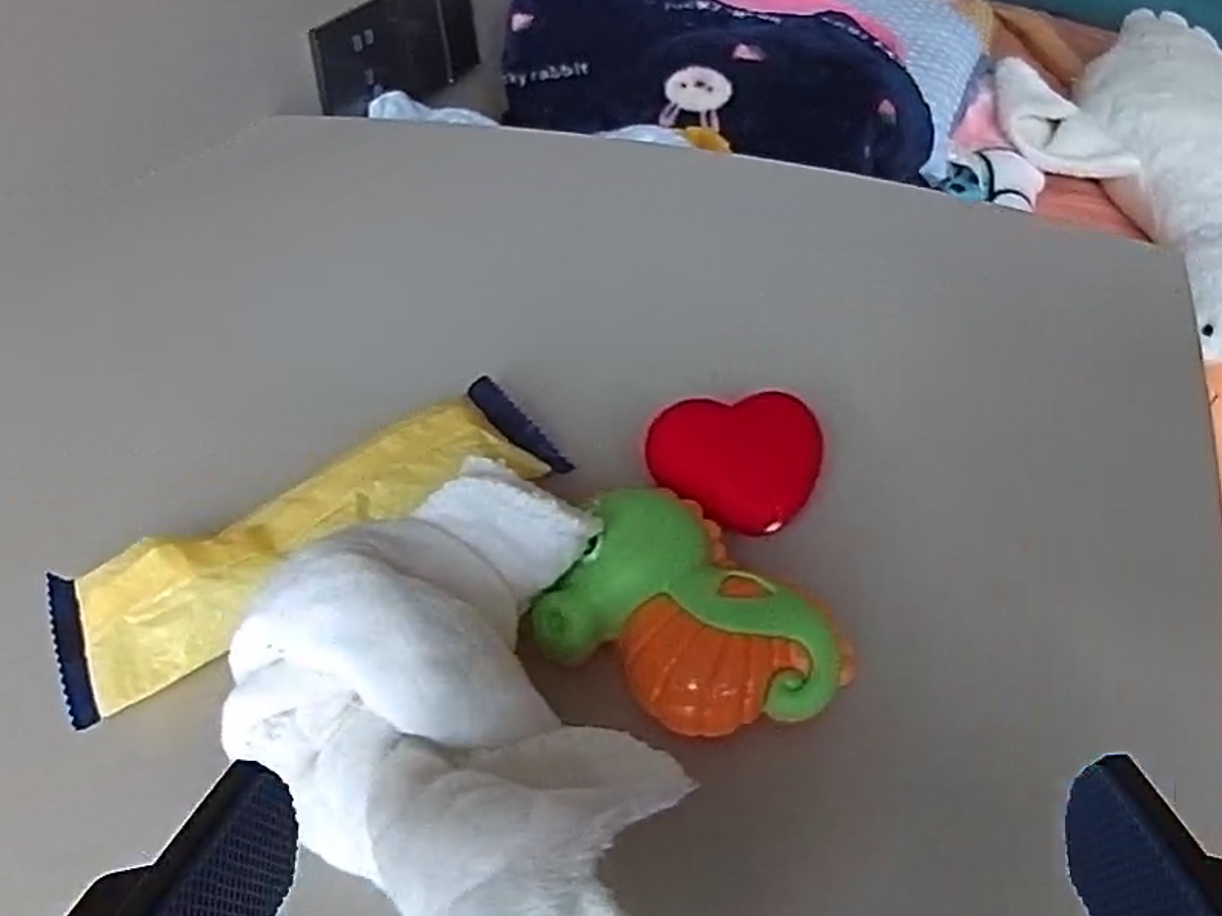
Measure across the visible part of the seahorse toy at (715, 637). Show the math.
Real span ≈ 6.3 cm
Edge pixels: (582, 556), (826, 705)
Span in pixels = √((826 - 582)² + (705 - 556)²) = 286 px
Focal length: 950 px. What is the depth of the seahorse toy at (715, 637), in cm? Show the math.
Distance = focal length × real span / span in pixels = 950 × 6.3 / 286 = 20.9 cm
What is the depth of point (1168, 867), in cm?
8.1
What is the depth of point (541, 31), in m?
0.588
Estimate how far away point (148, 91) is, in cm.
38.6
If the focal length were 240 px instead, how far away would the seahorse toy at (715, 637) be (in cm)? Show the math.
Distance = focal length × real span / span in pixels = 240 × 6.3 / 286 = 5.3 cm
